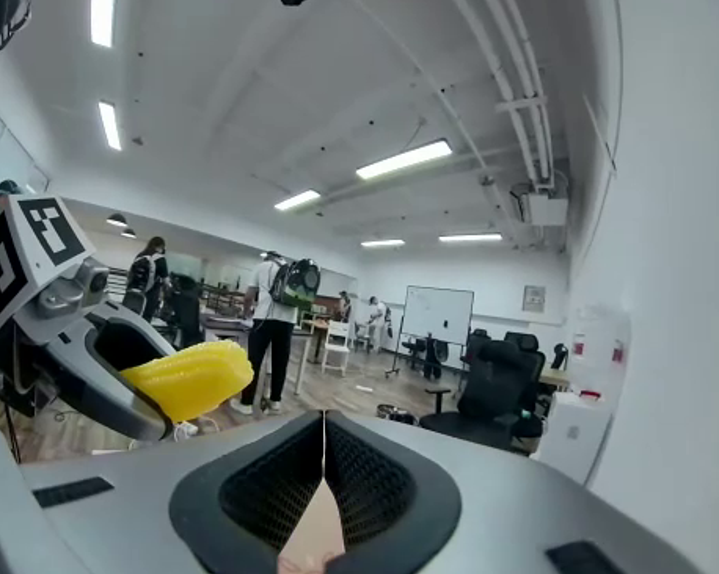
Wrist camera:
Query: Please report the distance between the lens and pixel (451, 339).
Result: 386 cm.
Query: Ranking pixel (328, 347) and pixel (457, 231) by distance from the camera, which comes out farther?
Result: Pixel (457, 231).
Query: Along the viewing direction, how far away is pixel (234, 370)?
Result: 15 cm.
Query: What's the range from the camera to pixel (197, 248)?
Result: 456 cm.
